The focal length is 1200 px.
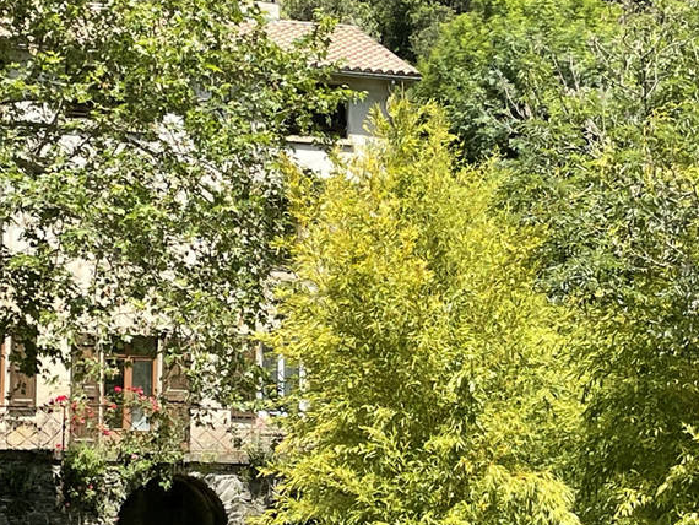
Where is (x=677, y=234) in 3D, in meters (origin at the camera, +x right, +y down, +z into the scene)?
(3.07, -0.26, 11.29)

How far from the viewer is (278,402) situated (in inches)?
482

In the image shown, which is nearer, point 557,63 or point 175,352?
point 175,352

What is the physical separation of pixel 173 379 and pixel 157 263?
1284 centimetres

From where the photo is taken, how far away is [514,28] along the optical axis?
32.9 m

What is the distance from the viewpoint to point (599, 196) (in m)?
14.5

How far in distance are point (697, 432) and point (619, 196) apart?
3504mm

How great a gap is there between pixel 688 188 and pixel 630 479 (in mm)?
2704

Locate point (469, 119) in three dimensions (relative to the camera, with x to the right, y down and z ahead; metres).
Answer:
(3.06, -3.65, 30.93)

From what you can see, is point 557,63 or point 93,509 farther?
point 557,63

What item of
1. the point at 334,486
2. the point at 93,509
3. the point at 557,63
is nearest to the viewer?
the point at 334,486

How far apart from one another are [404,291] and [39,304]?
14.8 ft

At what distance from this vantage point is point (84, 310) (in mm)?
12311

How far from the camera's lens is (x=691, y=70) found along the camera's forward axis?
16.1 metres

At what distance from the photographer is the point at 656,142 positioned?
42.0 ft

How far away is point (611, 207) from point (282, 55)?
410 cm

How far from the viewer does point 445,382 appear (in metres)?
10.6

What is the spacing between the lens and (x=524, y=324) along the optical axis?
1140 cm

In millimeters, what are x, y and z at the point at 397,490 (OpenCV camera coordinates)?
(432, 2029, 10692)

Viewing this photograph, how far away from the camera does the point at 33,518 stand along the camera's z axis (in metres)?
21.5

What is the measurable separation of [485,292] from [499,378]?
828 mm

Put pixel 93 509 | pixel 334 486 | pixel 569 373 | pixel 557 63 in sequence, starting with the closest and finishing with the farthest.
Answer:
pixel 334 486 → pixel 569 373 → pixel 93 509 → pixel 557 63

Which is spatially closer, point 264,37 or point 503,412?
point 503,412
